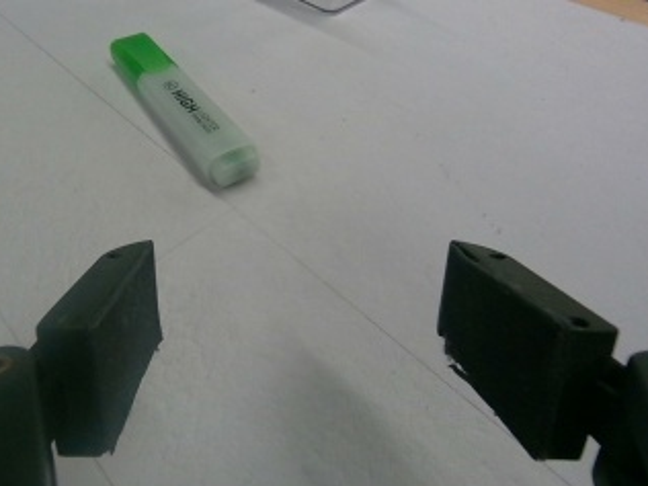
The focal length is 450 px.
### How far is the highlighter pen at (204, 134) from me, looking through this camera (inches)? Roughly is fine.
Around 8 in.

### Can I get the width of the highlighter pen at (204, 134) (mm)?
I'd put it at 24 mm.

